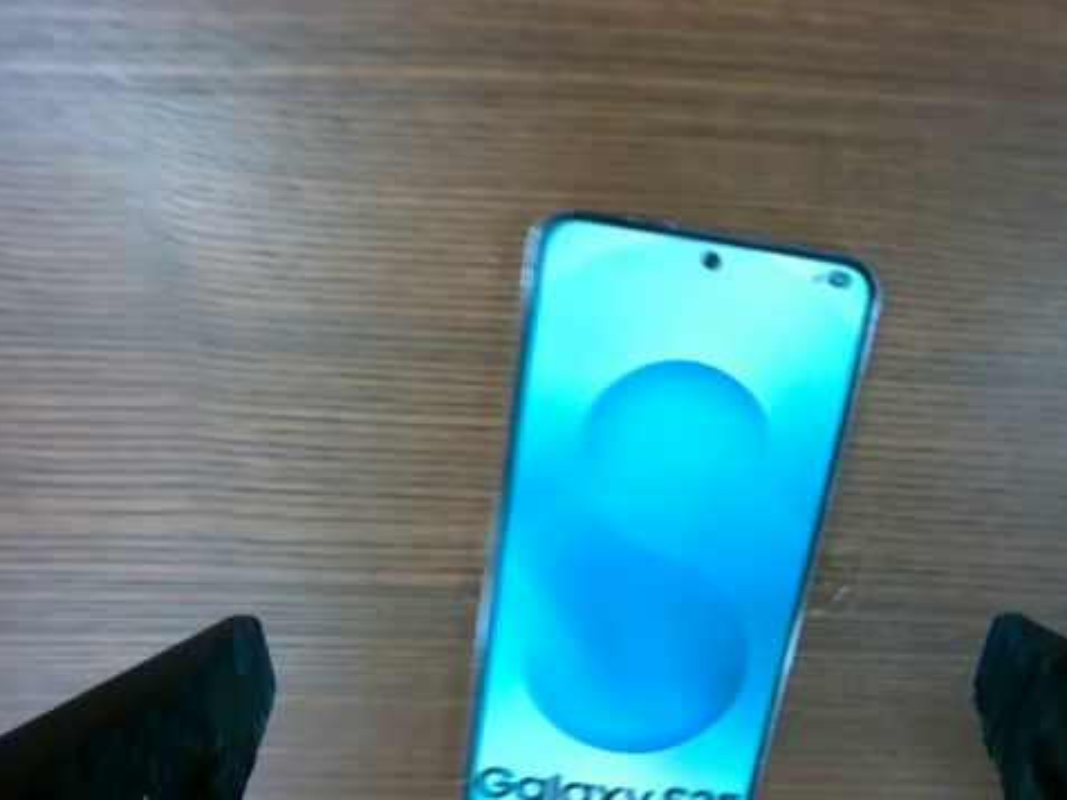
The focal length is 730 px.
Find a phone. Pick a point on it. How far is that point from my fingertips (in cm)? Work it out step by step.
Where the fingertips would meet: at (621, 655), depth ≈ 9.5 cm
Phone: at (700, 330), depth ≈ 15.2 cm
Forward = object depth − fingertip depth = 15.2 − 9.5 = 5.7 cm
Right of the fingertips ≈ 1.6 cm
Down from the fingertips ≈ -4.8 cm
Straight-line distance = √(forward² + right² + down²) = √(5.7² + 1.6² + (-4.8)²) = 7.6 cm
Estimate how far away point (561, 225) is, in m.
0.148
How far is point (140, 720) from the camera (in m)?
0.070
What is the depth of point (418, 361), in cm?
15.8
